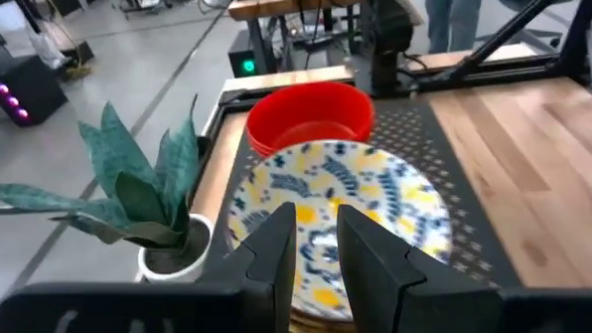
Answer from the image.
Going by depth from the camera, is the spot at pixel <390, 316> the nearer one relative to the spot at pixel <41, 118>? -> yes
Hey, which is nearer the camera, the spot at pixel <530, 198> or the spot at pixel <80, 69>? -> the spot at pixel <530, 198>
Depth estimate for the spot at pixel <397, 109>, please. Round it. Don't use digits. -> forty centimetres
what's the real distance the spot at pixel <80, 69> to the spot at pixel <354, 209>
Round it. Don't use digits. -> four hundred sixty centimetres
Which is further off, the spot at pixel <354, 209> or the spot at pixel <439, 3>? -> the spot at pixel <439, 3>
distance the spot at pixel <530, 198> and the spot at pixel <397, 109>
Round it. Don't use digits. -> twenty-four centimetres
